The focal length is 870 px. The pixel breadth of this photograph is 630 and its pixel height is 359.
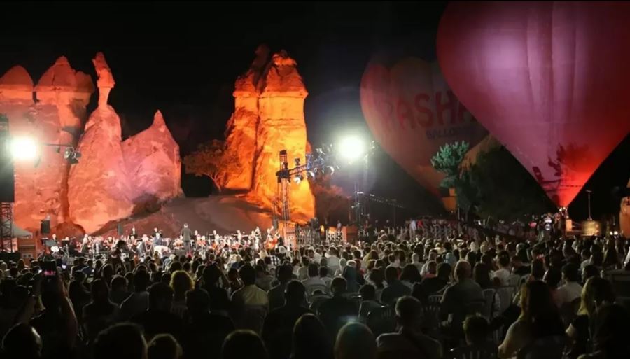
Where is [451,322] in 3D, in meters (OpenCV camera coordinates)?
(1.26, 1.33, 8.05)

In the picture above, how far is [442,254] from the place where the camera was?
14.4 meters

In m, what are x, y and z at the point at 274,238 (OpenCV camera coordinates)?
(-1.69, 2.47, 36.69)

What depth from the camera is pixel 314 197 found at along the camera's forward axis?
186ft

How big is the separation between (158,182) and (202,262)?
41636 millimetres

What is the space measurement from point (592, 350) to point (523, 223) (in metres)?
30.6

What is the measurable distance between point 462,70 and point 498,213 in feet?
22.1

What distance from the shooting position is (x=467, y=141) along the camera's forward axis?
1845 inches

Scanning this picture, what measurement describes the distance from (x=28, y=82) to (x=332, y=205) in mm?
20348

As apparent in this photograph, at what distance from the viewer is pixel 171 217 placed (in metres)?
50.6

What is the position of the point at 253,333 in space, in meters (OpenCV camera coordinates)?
(-0.30, 0.76, 4.28)

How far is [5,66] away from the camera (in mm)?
58500

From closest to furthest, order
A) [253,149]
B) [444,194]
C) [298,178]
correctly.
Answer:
[298,178] → [444,194] → [253,149]

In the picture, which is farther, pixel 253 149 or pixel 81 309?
pixel 253 149

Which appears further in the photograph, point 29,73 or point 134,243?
point 29,73

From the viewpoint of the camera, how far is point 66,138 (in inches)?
2058

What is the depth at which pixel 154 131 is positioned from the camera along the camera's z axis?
54.8 metres

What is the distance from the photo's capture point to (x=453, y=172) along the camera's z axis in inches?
1566

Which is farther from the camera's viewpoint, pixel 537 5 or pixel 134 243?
pixel 134 243

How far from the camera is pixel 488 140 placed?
41.1 meters

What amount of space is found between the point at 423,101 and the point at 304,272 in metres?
36.7

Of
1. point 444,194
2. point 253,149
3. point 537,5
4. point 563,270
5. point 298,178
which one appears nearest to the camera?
point 563,270

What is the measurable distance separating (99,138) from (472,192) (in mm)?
25220
